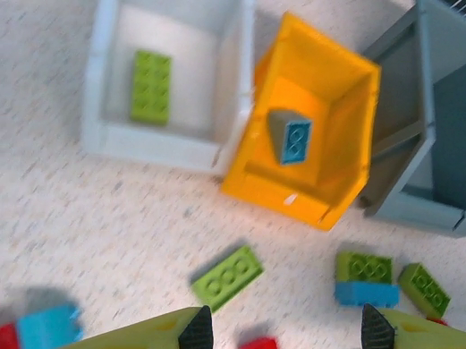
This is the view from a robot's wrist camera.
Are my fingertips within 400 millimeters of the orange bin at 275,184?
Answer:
Yes.
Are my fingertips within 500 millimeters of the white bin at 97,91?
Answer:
Yes.
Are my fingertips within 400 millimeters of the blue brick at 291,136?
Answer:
Yes.
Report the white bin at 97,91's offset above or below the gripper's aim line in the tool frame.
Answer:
Up 28 millimeters.
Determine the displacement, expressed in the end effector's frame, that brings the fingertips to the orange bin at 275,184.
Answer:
Left 13 millimeters, down 61 millimeters and forward 223 millimeters.
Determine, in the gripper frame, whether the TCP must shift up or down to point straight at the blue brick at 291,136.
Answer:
Down.
